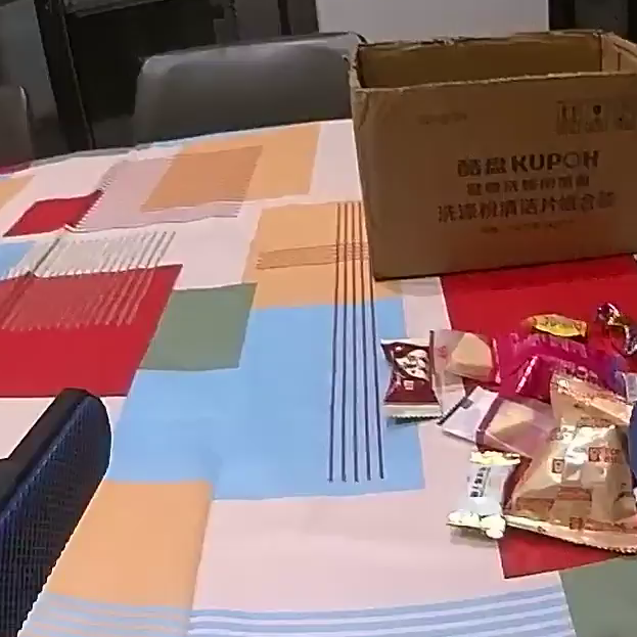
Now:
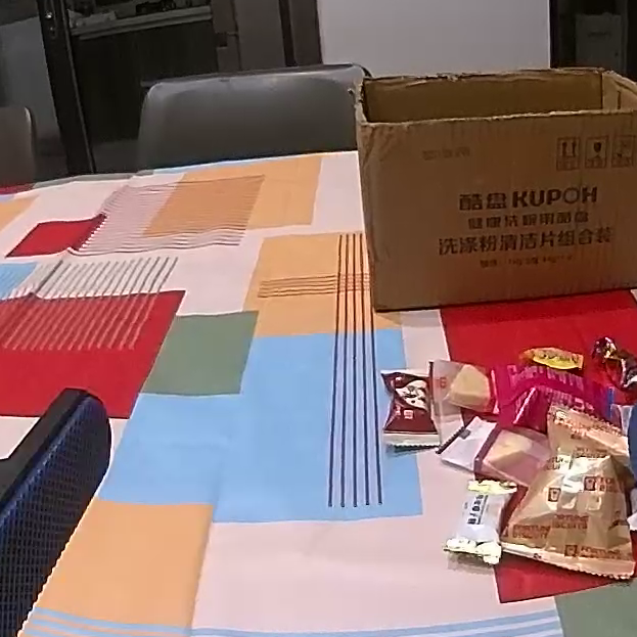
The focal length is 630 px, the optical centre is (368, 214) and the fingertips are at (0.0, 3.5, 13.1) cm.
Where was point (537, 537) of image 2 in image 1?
[541, 510]
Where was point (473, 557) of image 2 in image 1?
[476, 531]
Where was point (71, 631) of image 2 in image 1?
[71, 614]
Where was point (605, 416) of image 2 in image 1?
[609, 385]
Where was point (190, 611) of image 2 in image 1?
[191, 592]
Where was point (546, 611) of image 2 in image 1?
[551, 587]
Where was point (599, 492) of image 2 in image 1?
[604, 463]
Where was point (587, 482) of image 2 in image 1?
[591, 453]
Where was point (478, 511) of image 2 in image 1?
[481, 484]
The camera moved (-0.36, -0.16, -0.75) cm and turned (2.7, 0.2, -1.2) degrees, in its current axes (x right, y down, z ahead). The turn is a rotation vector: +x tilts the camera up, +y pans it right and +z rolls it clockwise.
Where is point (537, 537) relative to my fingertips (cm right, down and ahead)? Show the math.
Same point in image 1: (541, 510)
Lens distortion: too large to triangulate
Depth by eye ~ 26.4 cm
Right of the camera ~ 8.0 cm
Down from the camera ~ 15.4 cm
Offset = (right, down, depth) - fingertips = (8.0, 15.4, 26.4) - (0.0, 3.5, 13.1) = (8.0, 11.9, 13.3) cm
If I closed now, would that point be between the fingertips? no
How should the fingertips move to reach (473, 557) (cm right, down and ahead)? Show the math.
Same point in image 1: (476, 531)
Lens distortion: too large to triangulate
Depth by eye ~ 26.5 cm
Right of the camera ~ 5.0 cm
Down from the camera ~ 16.3 cm
Offset = (right, down, depth) - fingertips = (5.0, 16.3, 26.5) - (0.0, 3.5, 13.1) = (5.0, 12.8, 13.4) cm
If I closed now, would that point be between the fingertips? no
